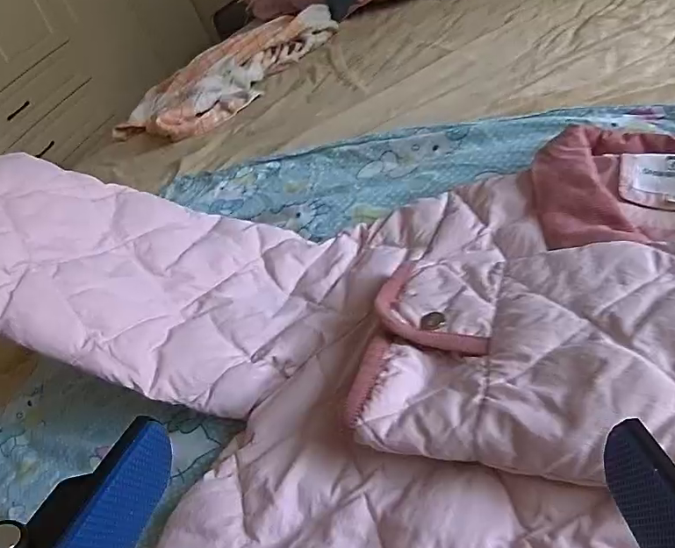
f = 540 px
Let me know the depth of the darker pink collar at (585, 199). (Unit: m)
~0.366 m

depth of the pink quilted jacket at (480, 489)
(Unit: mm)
~255 mm

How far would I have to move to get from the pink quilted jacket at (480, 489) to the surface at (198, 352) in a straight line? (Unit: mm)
~215 mm

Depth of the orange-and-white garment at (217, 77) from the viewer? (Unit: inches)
~41.4 in

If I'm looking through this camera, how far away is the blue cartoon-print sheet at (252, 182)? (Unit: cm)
~69.1 cm

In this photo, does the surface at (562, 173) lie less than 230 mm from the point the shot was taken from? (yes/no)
No

